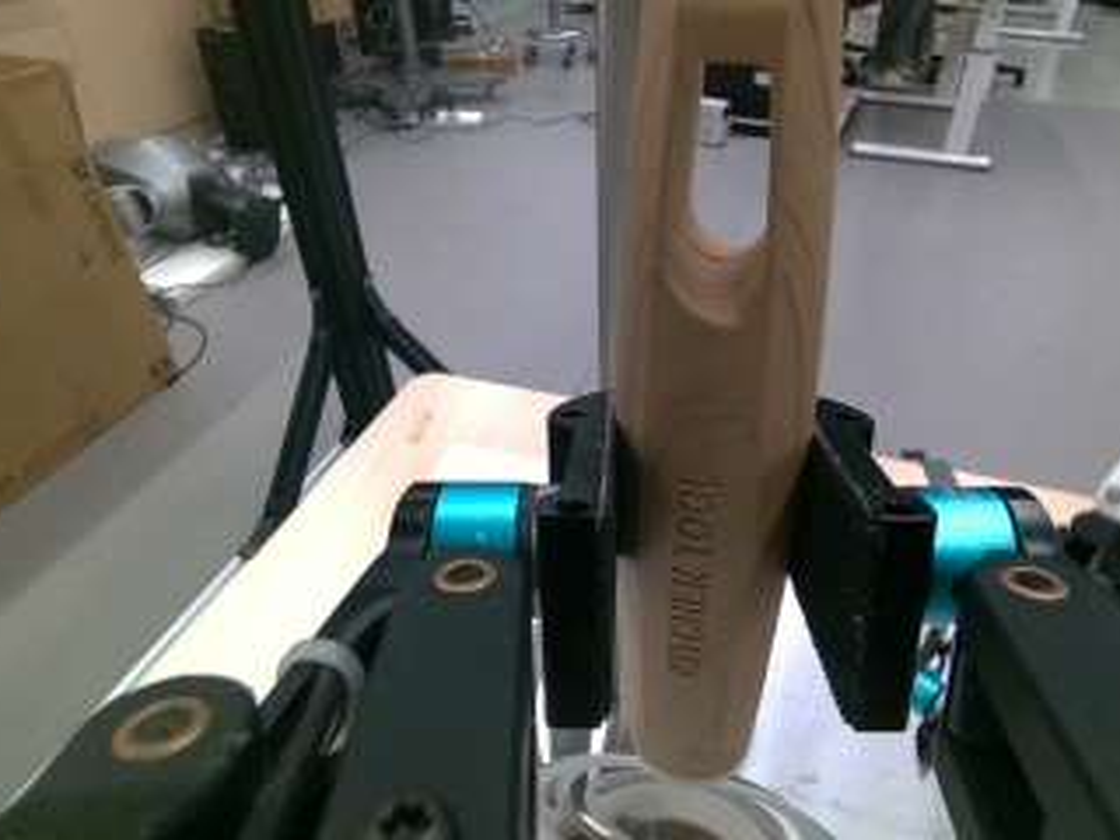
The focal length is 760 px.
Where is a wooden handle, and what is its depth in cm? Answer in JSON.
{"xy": [719, 306], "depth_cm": 8.4}
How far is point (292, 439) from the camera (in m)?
1.307
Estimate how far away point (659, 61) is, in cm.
7.7
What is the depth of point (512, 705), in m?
0.055
